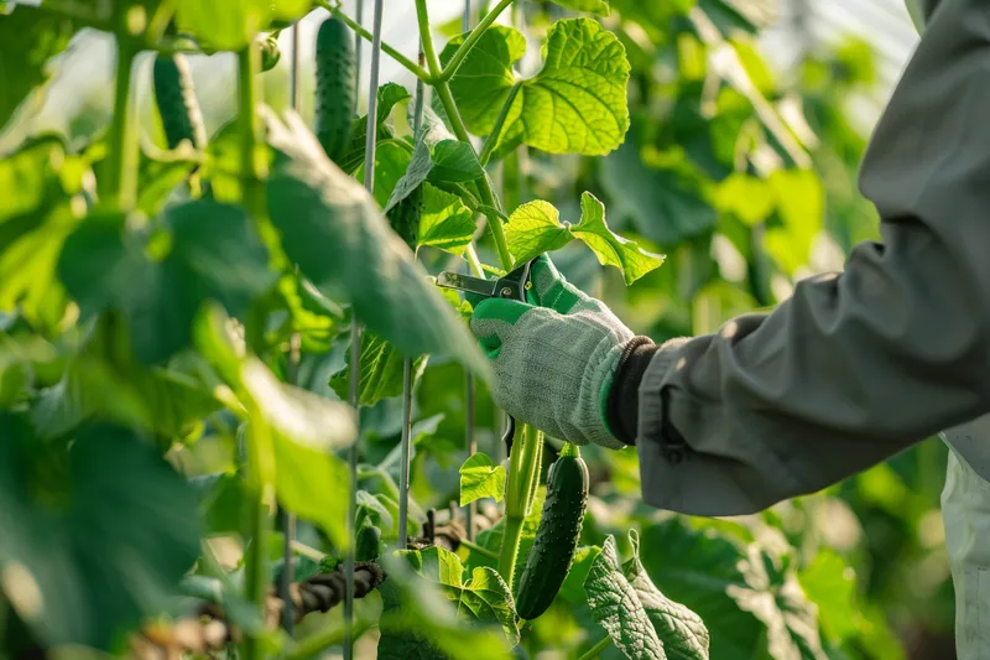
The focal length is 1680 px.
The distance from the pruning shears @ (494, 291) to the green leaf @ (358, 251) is 36.8 cm.
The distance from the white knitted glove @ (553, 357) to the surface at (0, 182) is 41.9 cm.
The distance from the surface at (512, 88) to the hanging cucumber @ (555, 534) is 32.8 cm.
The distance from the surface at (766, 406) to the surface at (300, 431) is 39.7 cm.
